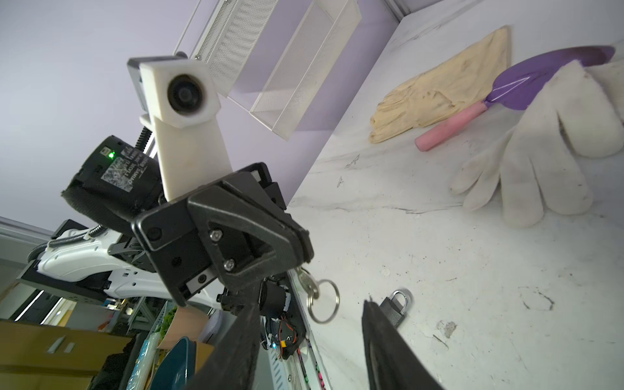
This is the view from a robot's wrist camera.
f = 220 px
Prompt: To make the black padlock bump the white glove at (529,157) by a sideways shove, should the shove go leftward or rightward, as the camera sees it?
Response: rightward

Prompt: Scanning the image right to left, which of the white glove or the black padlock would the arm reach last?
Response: the black padlock

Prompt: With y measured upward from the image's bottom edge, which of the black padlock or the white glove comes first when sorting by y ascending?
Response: the black padlock

